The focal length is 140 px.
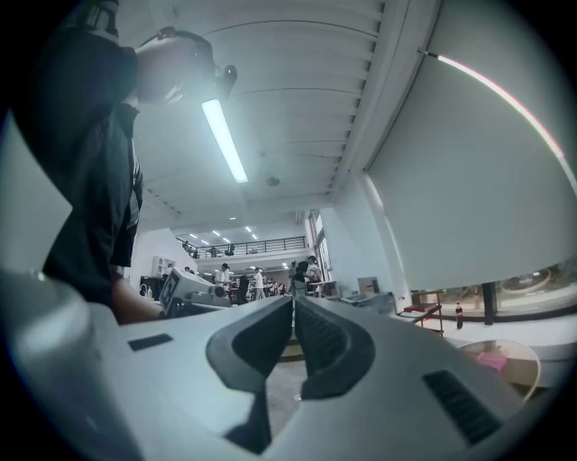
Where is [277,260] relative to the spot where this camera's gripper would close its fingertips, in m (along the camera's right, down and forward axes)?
(-0.535, 0.961, 4.270)

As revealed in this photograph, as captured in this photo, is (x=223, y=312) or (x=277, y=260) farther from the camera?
(x=277, y=260)

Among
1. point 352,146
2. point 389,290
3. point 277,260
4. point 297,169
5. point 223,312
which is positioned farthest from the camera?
point 277,260

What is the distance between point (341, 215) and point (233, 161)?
2160mm

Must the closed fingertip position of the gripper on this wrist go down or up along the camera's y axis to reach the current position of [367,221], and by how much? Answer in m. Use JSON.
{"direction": "up", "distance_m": 0.166}

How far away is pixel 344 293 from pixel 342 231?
1.273 m

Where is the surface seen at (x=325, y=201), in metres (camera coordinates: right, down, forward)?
(0.721, -0.644, 2.963)

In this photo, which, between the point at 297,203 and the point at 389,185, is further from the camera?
the point at 297,203

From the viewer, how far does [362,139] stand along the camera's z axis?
1503 mm

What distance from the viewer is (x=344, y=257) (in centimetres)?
269.2

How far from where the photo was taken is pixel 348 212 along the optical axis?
93.10 inches

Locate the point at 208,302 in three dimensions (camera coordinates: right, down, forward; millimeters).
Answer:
(-128, 110, 170)

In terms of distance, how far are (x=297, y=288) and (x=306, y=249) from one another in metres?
1.812

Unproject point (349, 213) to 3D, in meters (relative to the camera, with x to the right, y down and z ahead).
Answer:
(0.997, -0.289, 2.326)

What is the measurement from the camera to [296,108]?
1.286m

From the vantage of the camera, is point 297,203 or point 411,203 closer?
point 411,203

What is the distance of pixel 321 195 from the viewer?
2.993 m

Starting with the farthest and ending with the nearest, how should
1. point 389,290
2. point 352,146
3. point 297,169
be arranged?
point 297,169 > point 352,146 > point 389,290

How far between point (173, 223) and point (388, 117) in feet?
15.630

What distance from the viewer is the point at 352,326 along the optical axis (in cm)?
6.0

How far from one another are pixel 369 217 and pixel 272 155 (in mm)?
1673

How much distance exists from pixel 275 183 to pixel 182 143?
1498 millimetres

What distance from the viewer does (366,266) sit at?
1.890 metres

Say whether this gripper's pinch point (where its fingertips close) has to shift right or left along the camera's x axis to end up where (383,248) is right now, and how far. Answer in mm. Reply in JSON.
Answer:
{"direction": "right", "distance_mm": 1100}

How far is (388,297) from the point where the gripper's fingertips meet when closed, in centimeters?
170.9

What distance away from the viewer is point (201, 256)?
434.7 centimetres

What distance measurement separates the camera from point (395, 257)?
4.650ft
